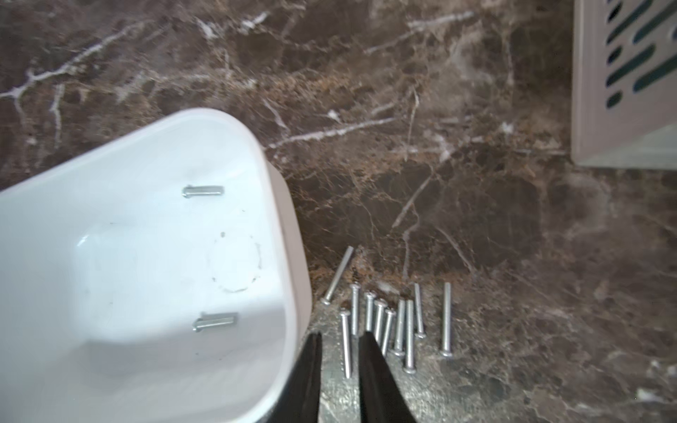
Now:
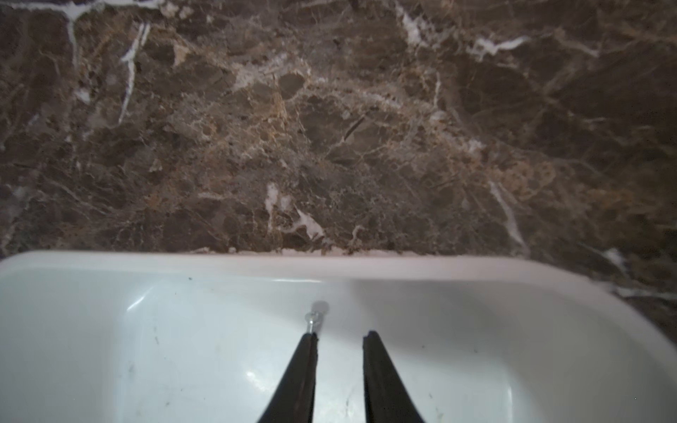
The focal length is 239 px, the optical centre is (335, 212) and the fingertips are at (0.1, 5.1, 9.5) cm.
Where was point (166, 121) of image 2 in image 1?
[83, 137]
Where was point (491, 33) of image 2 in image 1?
[248, 16]
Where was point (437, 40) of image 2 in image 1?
[222, 32]
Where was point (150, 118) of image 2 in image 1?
[73, 138]
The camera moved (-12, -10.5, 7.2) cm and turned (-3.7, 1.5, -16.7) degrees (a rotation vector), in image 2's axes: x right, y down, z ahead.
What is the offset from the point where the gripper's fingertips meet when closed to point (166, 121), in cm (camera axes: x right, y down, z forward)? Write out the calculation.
In image 1: (83, 137)
Lens distortion: small
With the camera's turn undone = (83, 137) rotated by (3.7, -1.5, 16.7) degrees = (98, 42)
Shift in y = 42 - 121 = -79 px
Pixels from centre = 42 - 212 = -170 px
Depth = (focal length · move down - pixels from centre · move ahead) / shift = (239 · (-10.5) - (-170) · 7.2) / (-79) = (-2509.5 - (-1224)) / (-79) = -1285.5 / (-79) = 16.3 cm
Right of the camera ≈ -11.6 cm
Down from the camera ≈ -5.8 cm
From the fingertips = (right, down, depth) - fingertips = (-11.6, -5.8, 16.3) - (0.1, 5.1, 9.5) = (-11.7, -10.9, 6.8) cm
Between the fingers? no
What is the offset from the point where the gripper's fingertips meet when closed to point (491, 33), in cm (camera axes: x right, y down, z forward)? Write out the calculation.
In image 1: (248, 16)
Lens distortion: small
With the camera's turn undone = (248, 16) rotated by (3.7, -1.5, 16.7) degrees = (302, -32)
Shift in x = 302 - 491 = -189 px
Pixels from centre = 302 - 335 = -33 px
Depth = (focal length · move right - pixels from centre · move ahead) / shift = (239 · (-12) - (-33) · 7.2) / (-189) = (-2868 - (-237.6)) / (-189) = -2630.4 / (-189) = 13.9 cm
Right of the camera ≈ 9.1 cm
Down from the camera ≈ -9.8 cm
From the fingertips = (right, down, depth) - fingertips = (9.1, -9.8, 13.9) - (0.1, 5.1, 9.5) = (9.0, -14.9, 4.4) cm
Between the fingers? no
